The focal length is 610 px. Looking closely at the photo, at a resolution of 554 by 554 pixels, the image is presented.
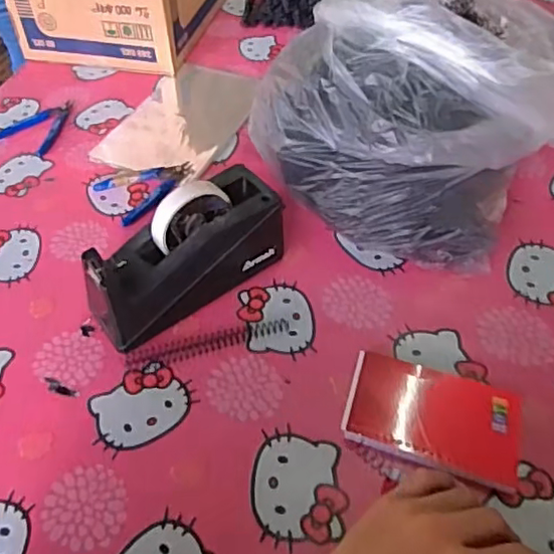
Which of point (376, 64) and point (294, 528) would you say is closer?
point (294, 528)

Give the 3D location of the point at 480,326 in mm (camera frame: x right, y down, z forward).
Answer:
(192, 39, 636)

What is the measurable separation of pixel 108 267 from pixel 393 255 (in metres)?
0.304

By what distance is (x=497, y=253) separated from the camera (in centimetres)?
68.0

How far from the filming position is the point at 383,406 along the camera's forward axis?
58.2cm

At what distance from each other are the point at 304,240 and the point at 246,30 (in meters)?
0.505

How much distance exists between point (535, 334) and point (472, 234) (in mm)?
108

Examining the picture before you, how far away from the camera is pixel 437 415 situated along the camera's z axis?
1.881 ft

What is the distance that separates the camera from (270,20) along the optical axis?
1.014 m

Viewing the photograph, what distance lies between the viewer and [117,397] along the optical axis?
588 mm

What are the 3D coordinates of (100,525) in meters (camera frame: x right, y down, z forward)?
(-0.142, 0.188, 0.523)

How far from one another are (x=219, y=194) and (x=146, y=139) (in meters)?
0.449

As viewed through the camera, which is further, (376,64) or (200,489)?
(376,64)

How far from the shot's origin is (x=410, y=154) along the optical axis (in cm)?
60.2

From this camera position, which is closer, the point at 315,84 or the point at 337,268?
the point at 315,84

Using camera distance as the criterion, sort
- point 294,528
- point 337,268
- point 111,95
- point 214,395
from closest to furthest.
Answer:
1. point 294,528
2. point 214,395
3. point 337,268
4. point 111,95

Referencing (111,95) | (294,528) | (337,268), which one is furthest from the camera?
(111,95)

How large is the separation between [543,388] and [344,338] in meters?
0.175

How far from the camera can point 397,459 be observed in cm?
55.2

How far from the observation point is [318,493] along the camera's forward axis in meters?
0.542

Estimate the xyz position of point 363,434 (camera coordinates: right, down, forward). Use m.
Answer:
(0.069, 0.125, 0.568)

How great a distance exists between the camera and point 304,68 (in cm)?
61.8

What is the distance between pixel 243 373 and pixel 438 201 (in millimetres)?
264
